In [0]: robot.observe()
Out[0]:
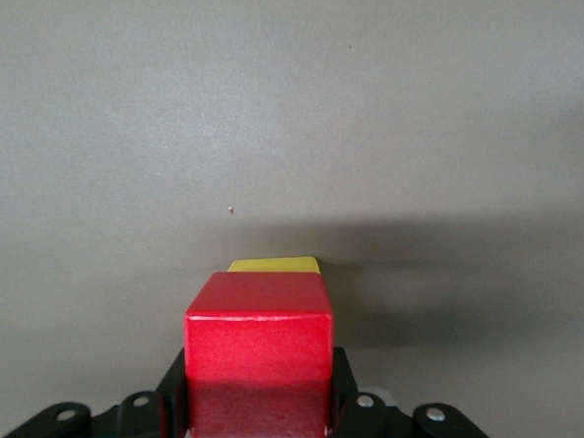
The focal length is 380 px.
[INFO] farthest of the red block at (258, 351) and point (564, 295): Point (564, 295)
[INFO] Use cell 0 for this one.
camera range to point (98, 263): 227mm
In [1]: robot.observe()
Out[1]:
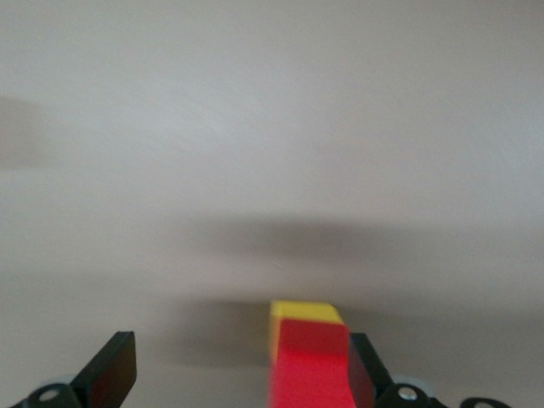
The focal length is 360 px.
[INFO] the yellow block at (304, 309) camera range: 288mm
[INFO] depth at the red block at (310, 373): 211mm
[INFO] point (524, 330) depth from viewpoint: 312mm
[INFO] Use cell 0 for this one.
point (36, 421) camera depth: 102mm
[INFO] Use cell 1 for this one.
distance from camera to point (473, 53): 285mm
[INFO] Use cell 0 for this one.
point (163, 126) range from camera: 217mm
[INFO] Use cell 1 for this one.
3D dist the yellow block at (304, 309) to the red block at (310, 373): 78mm
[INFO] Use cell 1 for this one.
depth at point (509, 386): 317mm
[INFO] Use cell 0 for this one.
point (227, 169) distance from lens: 221mm
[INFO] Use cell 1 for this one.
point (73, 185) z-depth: 288mm
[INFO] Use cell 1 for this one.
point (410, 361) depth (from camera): 312mm
